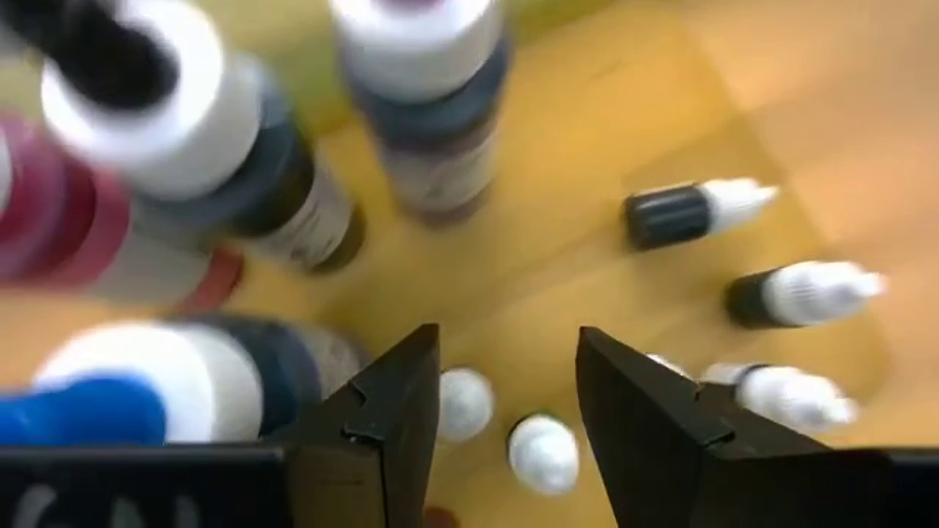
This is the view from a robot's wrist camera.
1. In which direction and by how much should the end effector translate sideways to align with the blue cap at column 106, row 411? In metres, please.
0.056 m to the left or so.
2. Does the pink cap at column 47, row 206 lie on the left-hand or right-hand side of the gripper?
It's left for the pink cap at column 47, row 206.
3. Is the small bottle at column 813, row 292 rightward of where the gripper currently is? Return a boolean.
true
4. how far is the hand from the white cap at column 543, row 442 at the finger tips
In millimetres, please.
It measures 29 mm.
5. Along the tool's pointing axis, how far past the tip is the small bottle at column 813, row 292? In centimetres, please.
1.8 cm.
